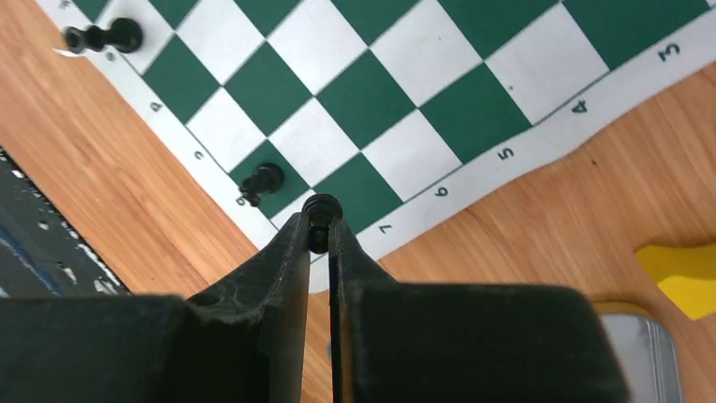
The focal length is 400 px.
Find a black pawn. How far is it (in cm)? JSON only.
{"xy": [122, 36], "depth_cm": 21.4}
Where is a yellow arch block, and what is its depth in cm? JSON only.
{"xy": [692, 271], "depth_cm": 17.1}
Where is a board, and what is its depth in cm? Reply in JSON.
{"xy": [407, 73], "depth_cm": 19.0}
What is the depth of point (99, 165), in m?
0.266
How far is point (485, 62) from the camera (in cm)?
17.9
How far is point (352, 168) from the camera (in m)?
0.216
